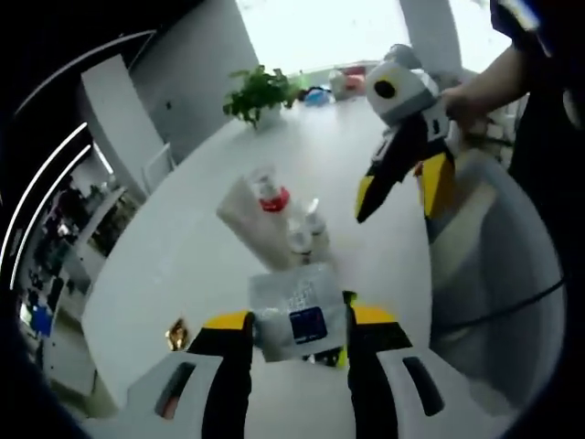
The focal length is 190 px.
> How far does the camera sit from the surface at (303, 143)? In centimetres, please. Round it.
Maybe 66 centimetres.
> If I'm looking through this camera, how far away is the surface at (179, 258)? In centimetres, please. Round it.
Depth: 43 centimetres.
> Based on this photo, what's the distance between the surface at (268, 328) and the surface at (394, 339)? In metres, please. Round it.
Close to 0.07 metres.
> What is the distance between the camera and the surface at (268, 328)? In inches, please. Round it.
Estimated at 4 inches.
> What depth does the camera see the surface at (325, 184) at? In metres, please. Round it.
0.46 metres or so.
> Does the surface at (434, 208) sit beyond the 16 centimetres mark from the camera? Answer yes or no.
no
